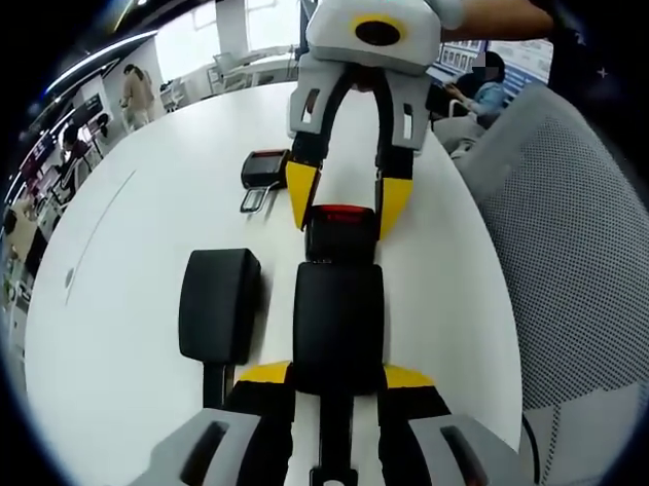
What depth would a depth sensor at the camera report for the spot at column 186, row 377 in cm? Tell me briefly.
Somewhere near 11.7 cm.
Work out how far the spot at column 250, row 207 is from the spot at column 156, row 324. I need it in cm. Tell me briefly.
Estimated: 14.4 cm.
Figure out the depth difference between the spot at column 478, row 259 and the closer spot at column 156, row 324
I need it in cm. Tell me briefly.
By about 2.5 cm.
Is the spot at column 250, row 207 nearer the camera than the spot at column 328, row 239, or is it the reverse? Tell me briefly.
The spot at column 328, row 239, it seems.
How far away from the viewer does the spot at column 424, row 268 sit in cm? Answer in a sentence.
I'd estimate 16.3 cm.
